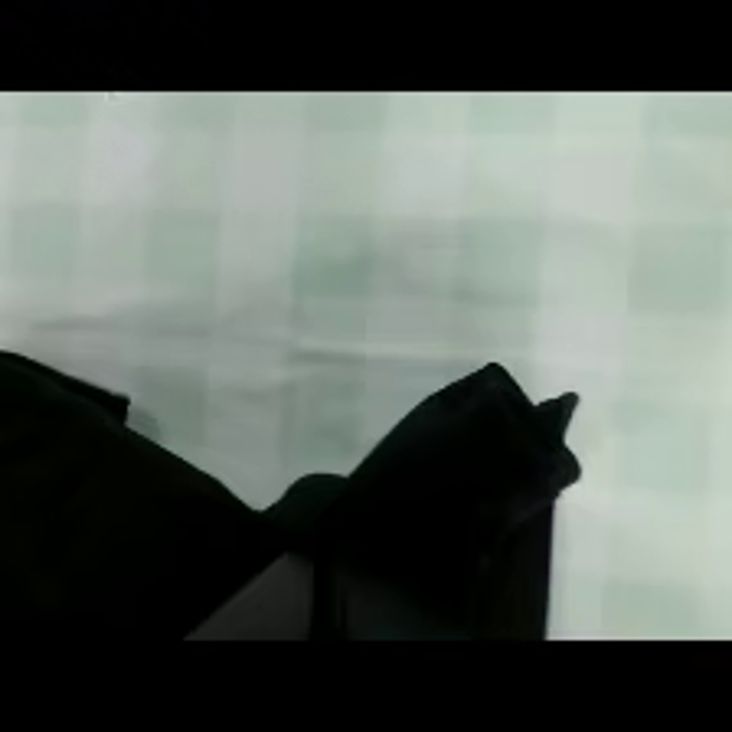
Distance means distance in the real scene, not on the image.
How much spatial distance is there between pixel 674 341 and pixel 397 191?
0.15m

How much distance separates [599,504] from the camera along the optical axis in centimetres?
34.8

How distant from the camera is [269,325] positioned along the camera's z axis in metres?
0.38

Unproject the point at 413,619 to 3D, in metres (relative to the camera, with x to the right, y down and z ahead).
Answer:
(0.018, 0.039, 0.139)

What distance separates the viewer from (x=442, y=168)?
0.37 metres

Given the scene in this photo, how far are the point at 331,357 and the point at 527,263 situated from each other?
4.13 inches

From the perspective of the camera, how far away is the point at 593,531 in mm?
349

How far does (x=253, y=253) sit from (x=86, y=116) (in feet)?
0.40

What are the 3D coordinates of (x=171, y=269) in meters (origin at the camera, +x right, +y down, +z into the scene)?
(-0.077, -0.073, 0.395)

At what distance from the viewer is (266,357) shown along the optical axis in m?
0.38

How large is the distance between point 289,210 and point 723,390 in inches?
8.76

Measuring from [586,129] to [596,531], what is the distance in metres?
0.19

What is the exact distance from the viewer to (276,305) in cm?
38.3

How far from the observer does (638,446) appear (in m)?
0.34

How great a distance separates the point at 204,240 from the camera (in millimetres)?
392

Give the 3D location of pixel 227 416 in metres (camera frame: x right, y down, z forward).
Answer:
(-0.047, 0.005, 0.389)

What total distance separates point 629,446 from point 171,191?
26.2 centimetres

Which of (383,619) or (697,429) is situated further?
(697,429)

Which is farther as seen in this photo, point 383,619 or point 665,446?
point 665,446

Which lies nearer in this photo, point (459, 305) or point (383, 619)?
point (383, 619)

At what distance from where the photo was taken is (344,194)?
0.38m
